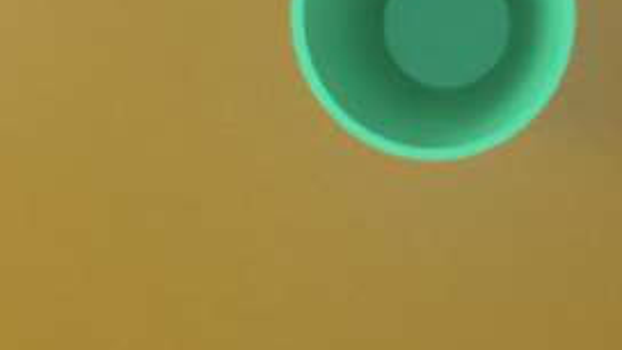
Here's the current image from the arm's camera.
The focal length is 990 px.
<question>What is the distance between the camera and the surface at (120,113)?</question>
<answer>Approximately 401 millimeters.</answer>
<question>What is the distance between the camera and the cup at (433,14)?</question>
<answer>Approximately 372 millimeters.</answer>
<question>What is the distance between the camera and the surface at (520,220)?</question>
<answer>Approximately 381 millimeters.</answer>
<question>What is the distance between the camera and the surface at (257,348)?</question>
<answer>Approximately 406 millimeters.</answer>
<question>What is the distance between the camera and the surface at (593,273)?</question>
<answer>Approximately 378 millimeters.</answer>
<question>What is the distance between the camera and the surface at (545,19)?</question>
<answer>Approximately 289 millimeters.</answer>
